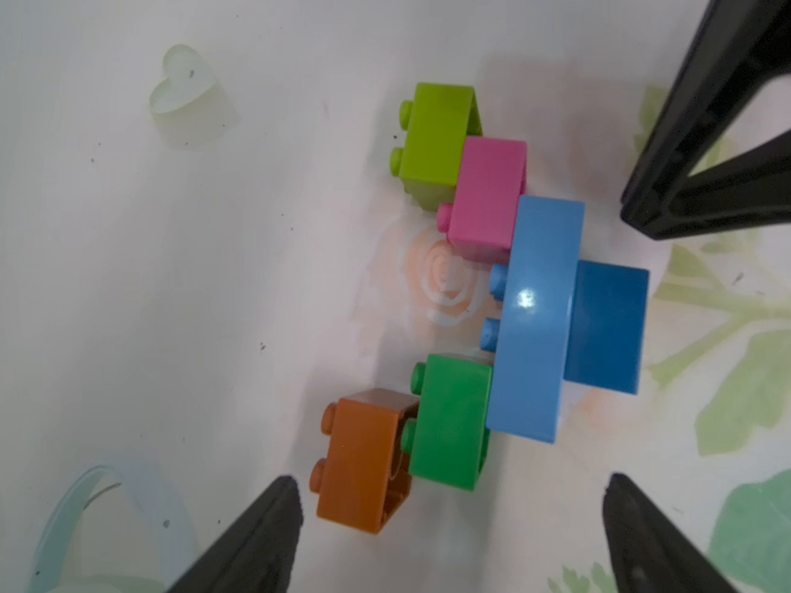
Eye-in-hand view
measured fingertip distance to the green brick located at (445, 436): 1.0 in
